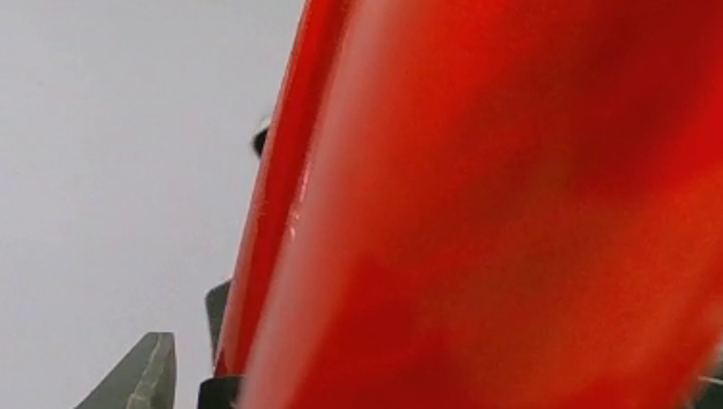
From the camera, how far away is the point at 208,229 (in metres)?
0.761

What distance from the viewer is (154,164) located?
766 mm

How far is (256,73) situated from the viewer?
0.755 m

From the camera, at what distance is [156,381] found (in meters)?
0.115

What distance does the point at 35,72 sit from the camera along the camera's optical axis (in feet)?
2.557

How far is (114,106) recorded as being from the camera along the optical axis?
77.0 cm

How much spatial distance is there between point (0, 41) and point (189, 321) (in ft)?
1.097

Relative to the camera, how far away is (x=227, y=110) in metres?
0.757

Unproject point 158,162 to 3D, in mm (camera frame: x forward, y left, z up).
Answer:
(766, 192, 40)

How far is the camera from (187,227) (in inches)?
30.06

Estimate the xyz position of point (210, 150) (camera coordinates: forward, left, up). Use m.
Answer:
(0.760, 0.141, 0.050)

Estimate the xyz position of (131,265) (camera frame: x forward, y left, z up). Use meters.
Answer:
(0.771, 0.221, -0.059)

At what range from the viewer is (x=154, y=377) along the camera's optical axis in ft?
0.377
